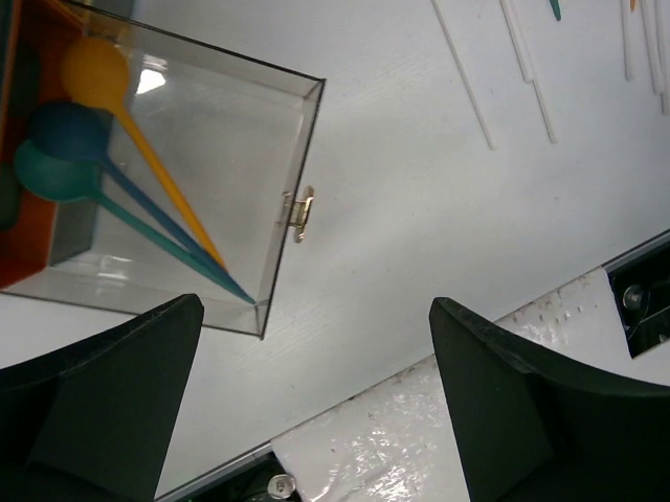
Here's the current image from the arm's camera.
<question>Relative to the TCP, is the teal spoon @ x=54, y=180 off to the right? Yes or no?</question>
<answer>no</answer>
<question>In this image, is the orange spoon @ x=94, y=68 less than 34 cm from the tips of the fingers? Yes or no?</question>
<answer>yes</answer>
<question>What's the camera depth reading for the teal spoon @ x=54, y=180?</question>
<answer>24.4 cm</answer>
